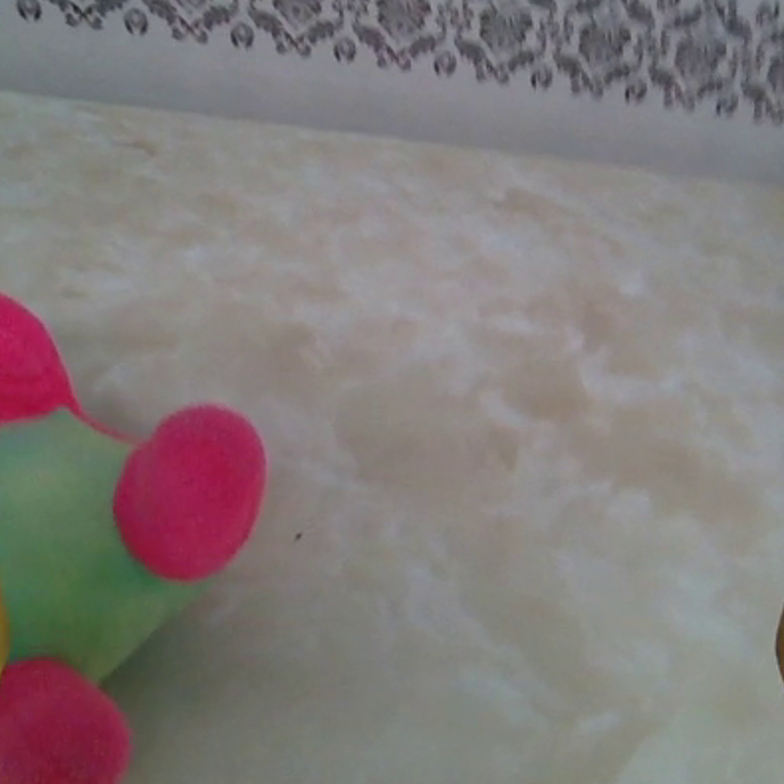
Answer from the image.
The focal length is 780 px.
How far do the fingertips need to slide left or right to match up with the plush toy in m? Left by 0.072 m.
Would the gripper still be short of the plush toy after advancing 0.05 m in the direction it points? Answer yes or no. Yes.
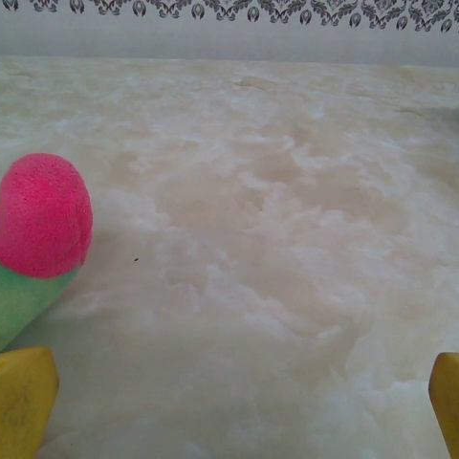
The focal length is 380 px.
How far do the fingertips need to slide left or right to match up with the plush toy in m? Left by 0.081 m.
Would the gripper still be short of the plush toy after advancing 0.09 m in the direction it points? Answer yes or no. No.
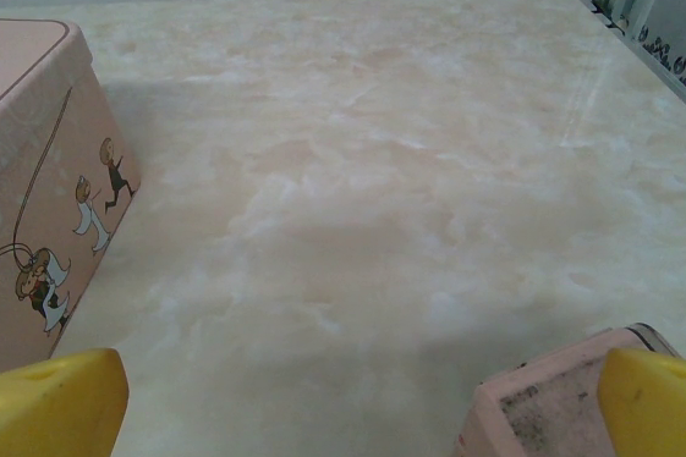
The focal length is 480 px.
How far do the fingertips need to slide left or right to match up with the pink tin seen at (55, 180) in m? Left by 0.116 m.
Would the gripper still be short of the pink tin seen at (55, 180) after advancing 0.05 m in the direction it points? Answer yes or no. Yes.
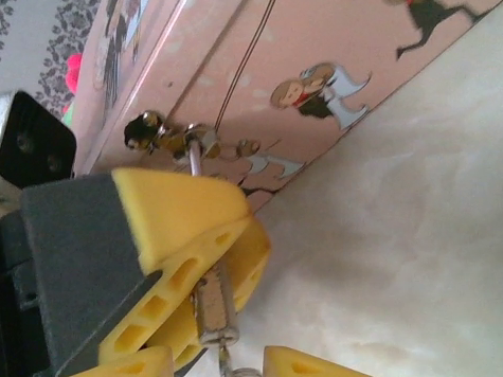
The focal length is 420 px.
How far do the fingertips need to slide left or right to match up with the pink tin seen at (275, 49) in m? Right by 0.018 m.
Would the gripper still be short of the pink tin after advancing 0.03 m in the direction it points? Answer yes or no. Yes.
